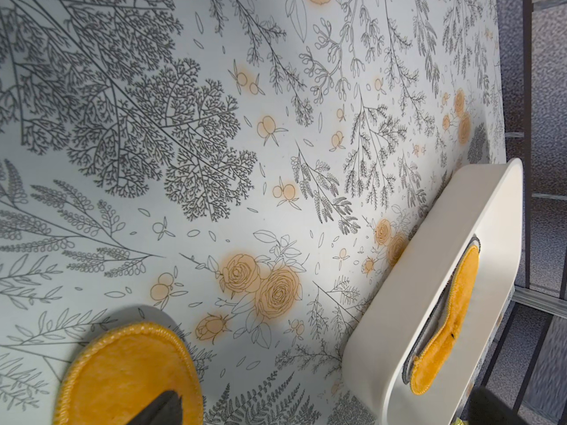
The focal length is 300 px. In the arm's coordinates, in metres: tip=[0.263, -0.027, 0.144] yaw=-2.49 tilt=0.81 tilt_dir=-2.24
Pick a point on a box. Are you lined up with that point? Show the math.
Box: at (420, 292)
Where the gripper would land, going straight down: (172, 280)
Offset right in the picture ≈ 0.205 m
Offset up in the picture ≈ -0.059 m
Picture right, in the arm's axes = (cos(yaw), sin(yaw)) = (cos(-2.49), sin(-2.49)) = (-0.795, -0.606)
Picture up, in the arm's axes = (-sin(yaw), cos(yaw)) = (0.606, -0.795)
Move = offset right · picture right + offset up · picture up = 0.205 · (-0.795, -0.606) + (-0.059) · (0.606, -0.795) = (-0.199, -0.077) m
Goal = tip + move = (0.263, -0.027) + (-0.199, -0.077) = (0.064, -0.104) m
Distance to move = √((-0.199)² + (-0.077)²) = 0.213 m
Lined up (within 0.02 m)? 0.213 ≥ 0.02, so no
